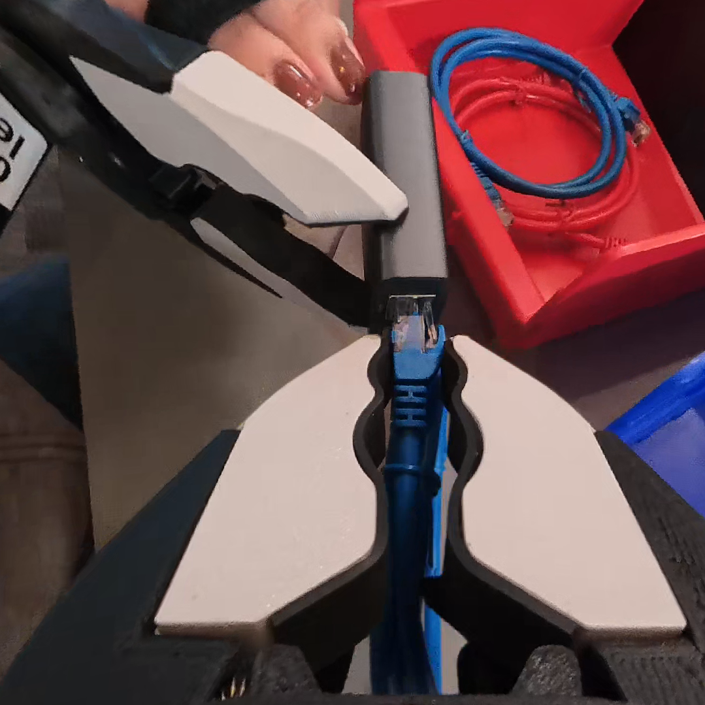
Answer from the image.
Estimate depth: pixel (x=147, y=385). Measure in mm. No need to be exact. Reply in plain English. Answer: Looks like 255 mm.
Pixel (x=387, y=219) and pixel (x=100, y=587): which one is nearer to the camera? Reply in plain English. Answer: The closer one is pixel (x=100, y=587).
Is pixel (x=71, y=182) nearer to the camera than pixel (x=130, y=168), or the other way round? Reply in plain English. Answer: The nearer one is pixel (x=130, y=168).
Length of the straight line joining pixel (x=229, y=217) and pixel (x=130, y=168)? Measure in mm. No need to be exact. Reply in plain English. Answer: Around 33 mm, point to point.
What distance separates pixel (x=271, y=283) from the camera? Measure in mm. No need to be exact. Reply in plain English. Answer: Close to 197 mm.
